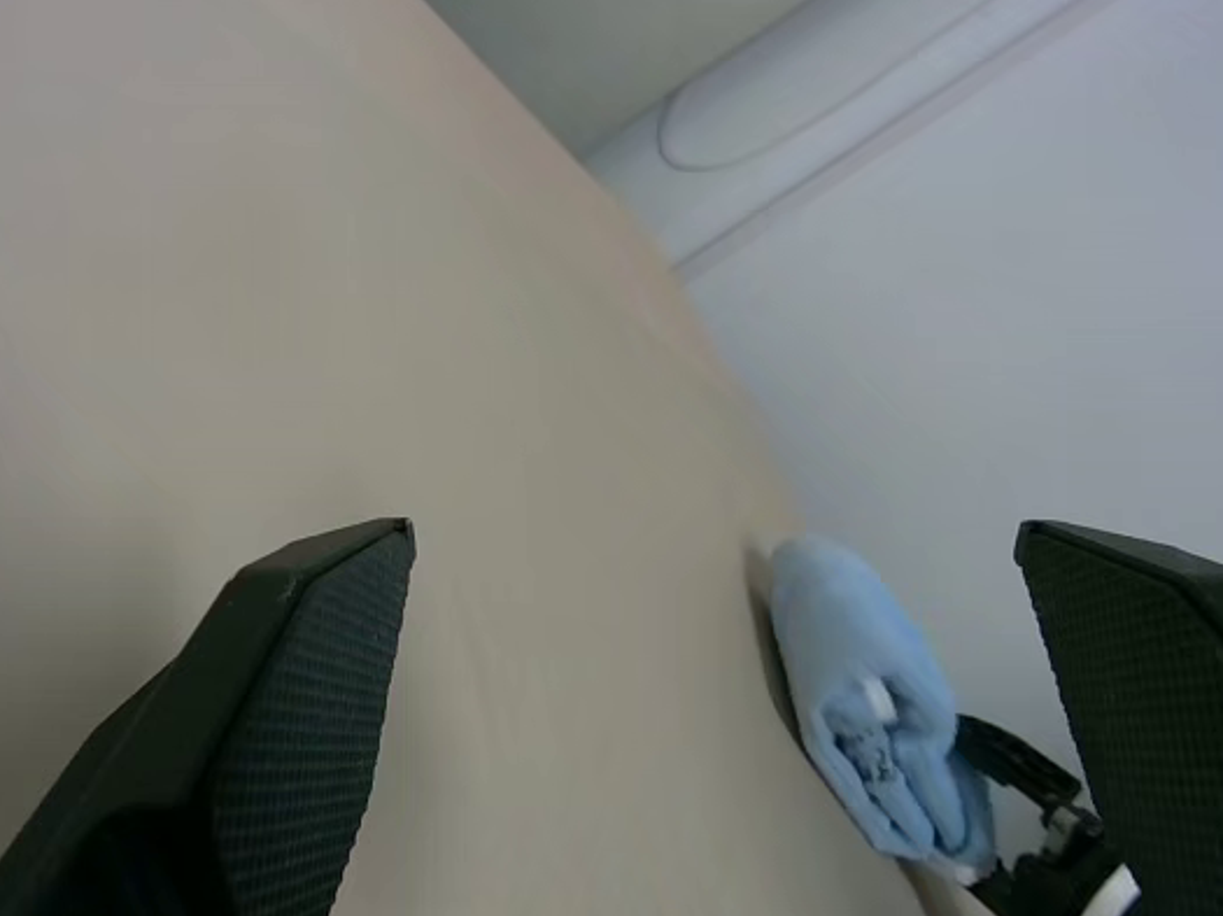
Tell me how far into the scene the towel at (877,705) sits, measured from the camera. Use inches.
Around 17 inches
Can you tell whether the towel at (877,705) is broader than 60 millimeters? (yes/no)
Yes
